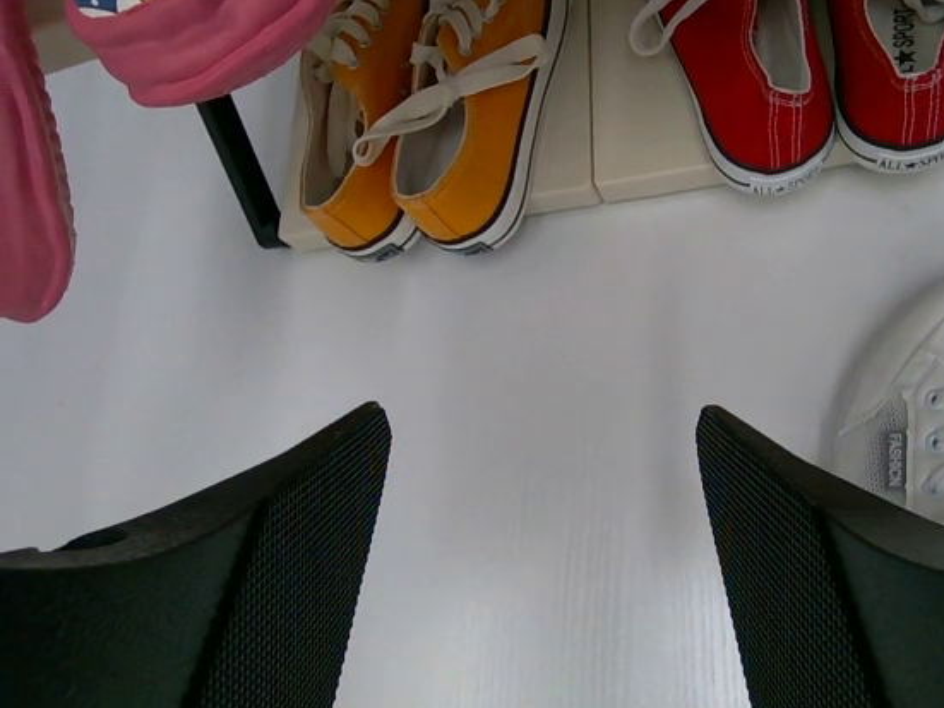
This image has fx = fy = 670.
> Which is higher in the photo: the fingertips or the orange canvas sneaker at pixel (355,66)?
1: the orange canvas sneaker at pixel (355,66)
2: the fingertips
1: the orange canvas sneaker at pixel (355,66)
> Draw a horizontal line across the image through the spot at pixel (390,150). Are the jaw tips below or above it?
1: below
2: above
1: below
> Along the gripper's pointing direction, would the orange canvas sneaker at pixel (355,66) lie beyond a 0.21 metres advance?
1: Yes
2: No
1: Yes
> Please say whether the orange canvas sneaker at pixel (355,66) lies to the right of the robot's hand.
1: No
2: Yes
1: No
